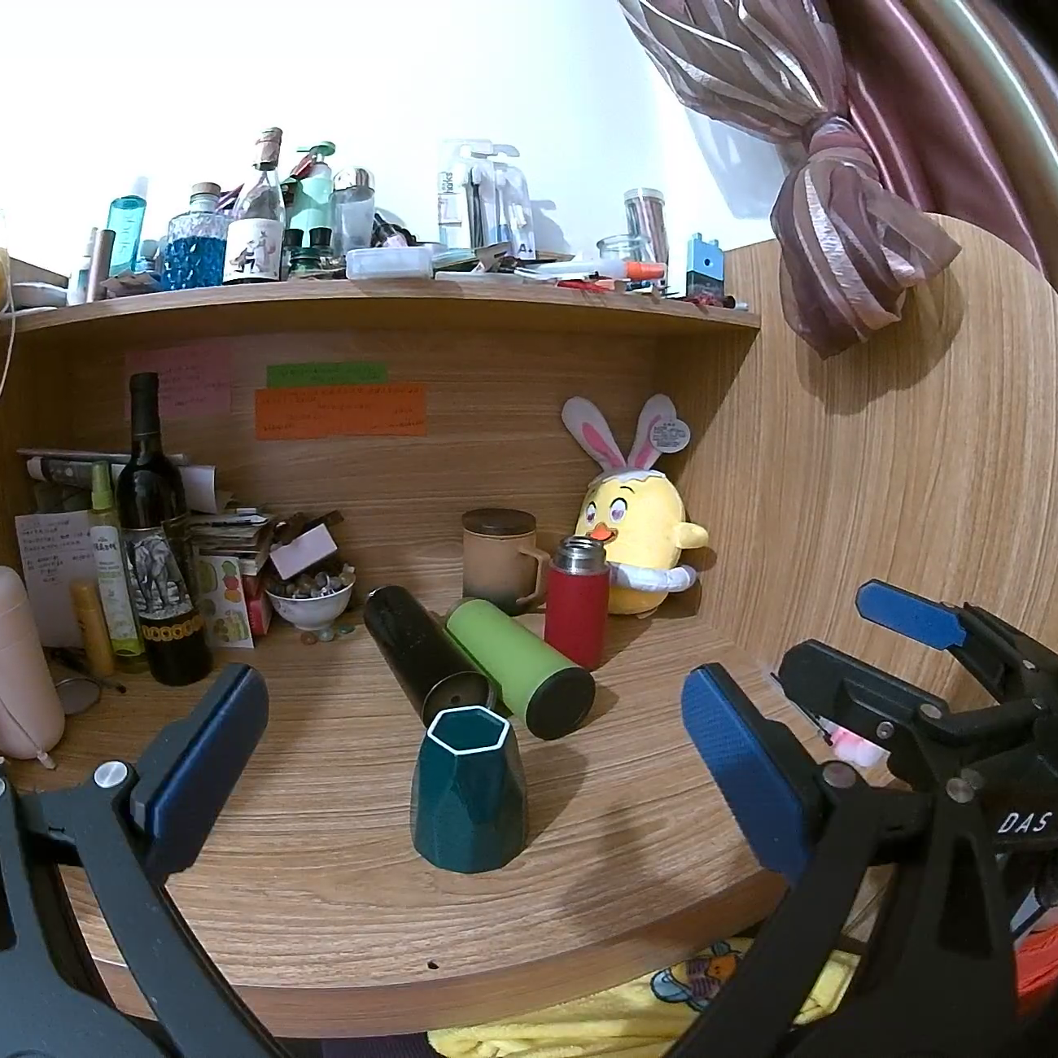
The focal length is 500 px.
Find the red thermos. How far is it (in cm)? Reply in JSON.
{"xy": [574, 602], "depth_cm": 45.6}
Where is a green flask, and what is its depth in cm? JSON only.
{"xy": [518, 666], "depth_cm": 39.0}
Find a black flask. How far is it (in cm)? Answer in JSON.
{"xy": [423, 651], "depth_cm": 40.8}
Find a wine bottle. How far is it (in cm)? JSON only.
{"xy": [159, 554], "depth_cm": 38.0}
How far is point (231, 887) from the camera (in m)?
0.21
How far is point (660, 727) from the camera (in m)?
0.39
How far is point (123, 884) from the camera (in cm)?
4.1
